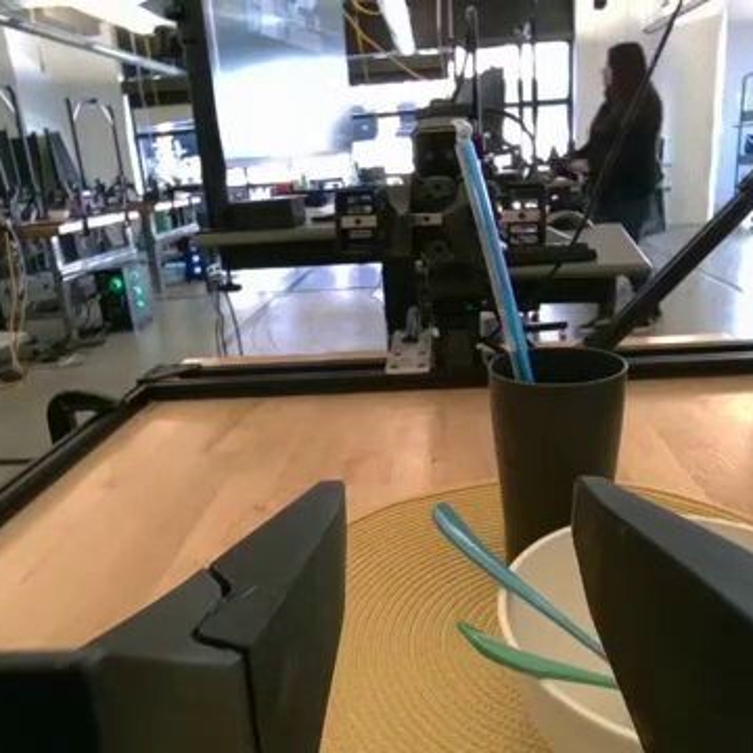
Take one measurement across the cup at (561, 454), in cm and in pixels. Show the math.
Real size ~ 6.5 cm
Opposite edges: (496, 454), (615, 454)
Apparent size = 615 - 496 = 119 px
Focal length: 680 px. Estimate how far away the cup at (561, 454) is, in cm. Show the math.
Depth = focal length * real size / apparent size = 680 * 6.5 / 119 = 37.1 cm
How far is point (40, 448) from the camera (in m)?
2.806
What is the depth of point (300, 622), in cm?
7.5
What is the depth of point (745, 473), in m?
0.516
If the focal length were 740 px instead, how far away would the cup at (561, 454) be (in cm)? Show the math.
Depth = focal length * real size / apparent size = 740 * 6.5 / 119 = 40.4 cm
